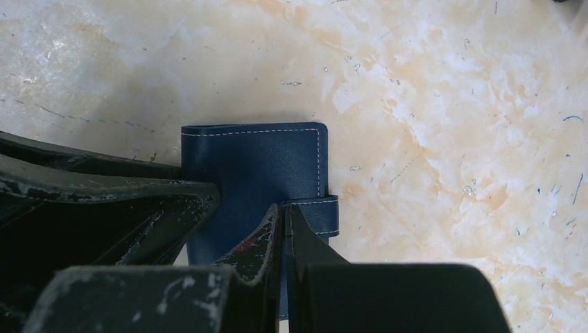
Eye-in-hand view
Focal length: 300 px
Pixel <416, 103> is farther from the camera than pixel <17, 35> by two inches.
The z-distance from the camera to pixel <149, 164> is five inches.
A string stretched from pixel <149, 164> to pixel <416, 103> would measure six inches.
